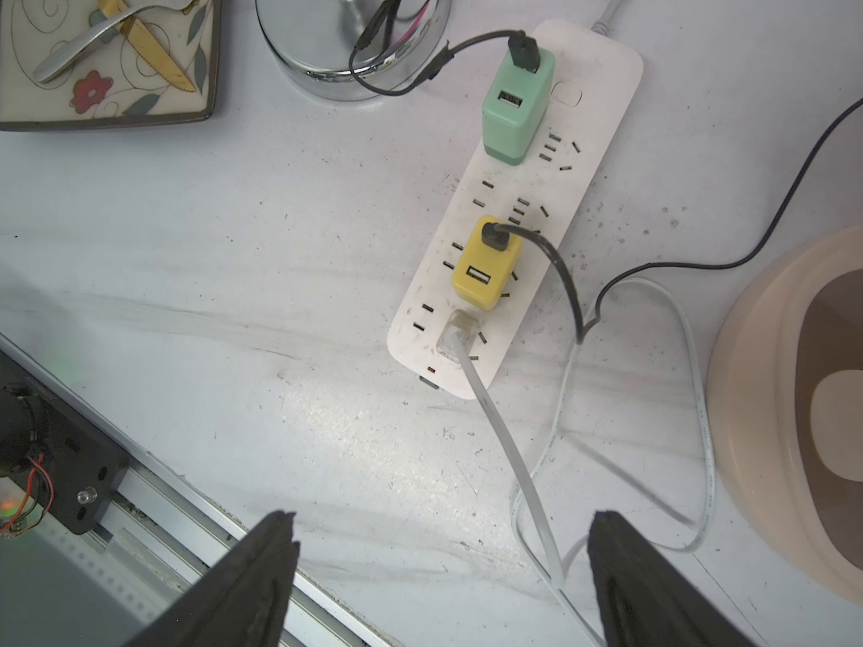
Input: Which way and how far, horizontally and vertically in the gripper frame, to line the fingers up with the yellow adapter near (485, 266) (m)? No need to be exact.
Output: Right by 0.02 m, up by 0.03 m
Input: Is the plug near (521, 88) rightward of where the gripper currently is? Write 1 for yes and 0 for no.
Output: 1
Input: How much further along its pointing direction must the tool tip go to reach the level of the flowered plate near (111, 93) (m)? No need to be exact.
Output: Roughly 0.29 m
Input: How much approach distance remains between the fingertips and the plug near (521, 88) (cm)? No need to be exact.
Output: Roughly 17 cm
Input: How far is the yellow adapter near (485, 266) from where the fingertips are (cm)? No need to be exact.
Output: Roughly 12 cm
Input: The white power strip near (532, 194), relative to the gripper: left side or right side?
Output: Right
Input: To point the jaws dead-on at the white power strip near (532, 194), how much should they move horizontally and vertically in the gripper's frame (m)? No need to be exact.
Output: Right by 0.05 m, up by 0.05 m
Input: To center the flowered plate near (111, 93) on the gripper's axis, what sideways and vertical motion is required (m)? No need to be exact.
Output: Left by 0.29 m, up by 0.11 m
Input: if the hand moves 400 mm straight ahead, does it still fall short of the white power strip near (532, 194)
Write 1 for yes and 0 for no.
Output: 0
